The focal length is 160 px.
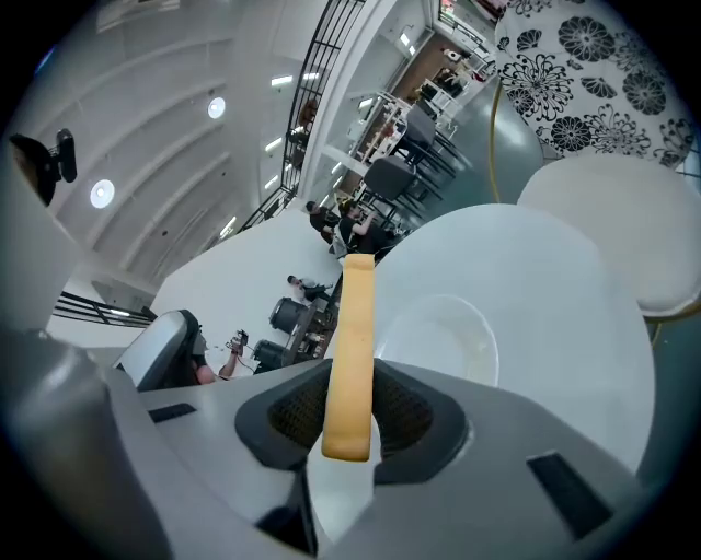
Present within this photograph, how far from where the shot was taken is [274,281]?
3270 millimetres

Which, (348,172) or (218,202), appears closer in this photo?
(218,202)

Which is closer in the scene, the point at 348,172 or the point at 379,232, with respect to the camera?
the point at 379,232

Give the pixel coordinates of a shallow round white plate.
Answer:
(440, 342)

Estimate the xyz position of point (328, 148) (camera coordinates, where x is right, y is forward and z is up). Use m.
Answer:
(-0.640, 3.874, 3.617)

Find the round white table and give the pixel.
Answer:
(559,296)

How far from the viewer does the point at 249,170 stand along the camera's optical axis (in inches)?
213.17

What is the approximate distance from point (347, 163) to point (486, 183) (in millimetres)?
4200

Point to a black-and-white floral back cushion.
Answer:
[597,78]

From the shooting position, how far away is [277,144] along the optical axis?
19.655ft

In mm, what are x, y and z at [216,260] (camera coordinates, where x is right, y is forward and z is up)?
(-2808, 2880, 362)

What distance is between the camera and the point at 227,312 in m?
2.731

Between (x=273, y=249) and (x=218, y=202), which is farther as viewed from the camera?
(x=218, y=202)

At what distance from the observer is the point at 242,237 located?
127.42 inches

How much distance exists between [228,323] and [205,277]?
1.067 meters

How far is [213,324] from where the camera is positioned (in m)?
2.557

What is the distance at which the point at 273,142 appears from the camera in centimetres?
564.5

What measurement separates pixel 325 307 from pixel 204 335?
2.511 m

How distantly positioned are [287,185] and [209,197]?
3.072m

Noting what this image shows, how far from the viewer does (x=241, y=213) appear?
6.923m

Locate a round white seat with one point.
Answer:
[630,231]
